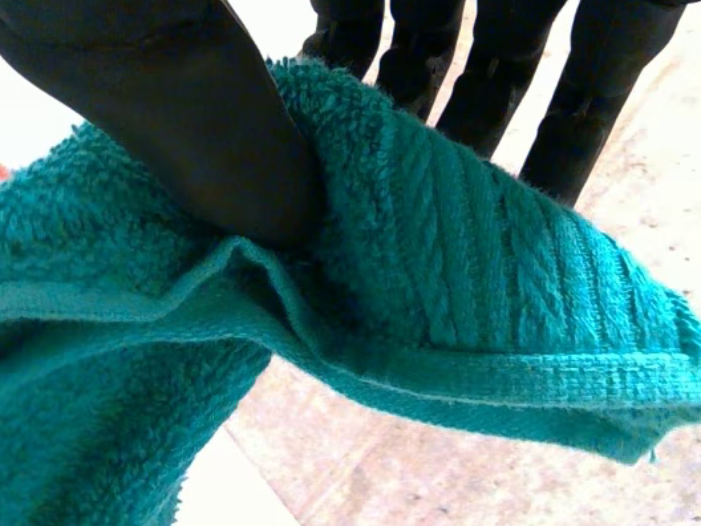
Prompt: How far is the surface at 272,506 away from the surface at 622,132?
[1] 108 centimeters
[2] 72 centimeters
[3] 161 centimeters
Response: 2

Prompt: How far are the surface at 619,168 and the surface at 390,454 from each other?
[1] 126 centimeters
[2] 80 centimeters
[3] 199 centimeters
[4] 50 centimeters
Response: 4

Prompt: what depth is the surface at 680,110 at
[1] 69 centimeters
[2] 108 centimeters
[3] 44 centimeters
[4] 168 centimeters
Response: 1

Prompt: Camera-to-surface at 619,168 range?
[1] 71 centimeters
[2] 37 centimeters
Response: 1

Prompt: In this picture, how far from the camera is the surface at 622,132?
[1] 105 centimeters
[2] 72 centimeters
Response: 2

